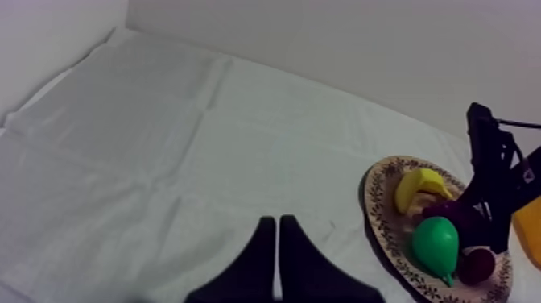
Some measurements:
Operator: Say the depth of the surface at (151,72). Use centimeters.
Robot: 53.0 cm
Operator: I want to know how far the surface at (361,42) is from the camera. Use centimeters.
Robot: 62.4 cm
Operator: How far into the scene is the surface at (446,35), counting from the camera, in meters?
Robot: 0.593 m
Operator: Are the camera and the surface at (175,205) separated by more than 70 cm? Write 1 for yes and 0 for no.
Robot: 0
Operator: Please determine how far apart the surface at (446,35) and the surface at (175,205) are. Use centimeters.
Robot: 65.8 cm
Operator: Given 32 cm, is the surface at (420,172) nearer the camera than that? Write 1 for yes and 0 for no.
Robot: 0
